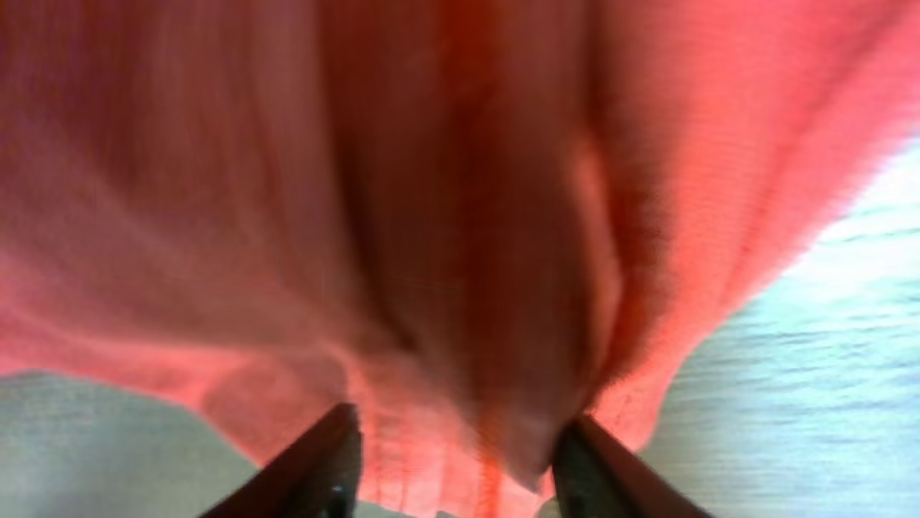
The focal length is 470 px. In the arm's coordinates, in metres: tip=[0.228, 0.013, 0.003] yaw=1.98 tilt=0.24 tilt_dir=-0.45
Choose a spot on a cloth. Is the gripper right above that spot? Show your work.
Cloth: pixel (426, 209)
Going straight down, the gripper lands at: (465, 379)
Gap right in the image ≈ -0.008 m
Gap up in the image ≈ 0.041 m
Image right, in the arm's axes = (cos(yaw), sin(yaw)) = (cos(1.98), sin(1.98)) = (-0.398, 0.917)
Image up, in the arm's axes = (-sin(yaw), cos(yaw)) = (-0.917, -0.398)
Move = gap right * image right + gap up * image up = -0.008 * (-0.398, 0.917) + 0.041 * (-0.917, -0.398) = (-0.034, -0.024) m
New position = tip + move = (0.228, 0.013) + (-0.034, -0.024) = (0.194, -0.011) m
Length of the move = sqrt((-0.034)^2 + (-0.024)^2) = 0.042 m
Lined up (within 0.02 m)? 0.042 >= 0.02, so no
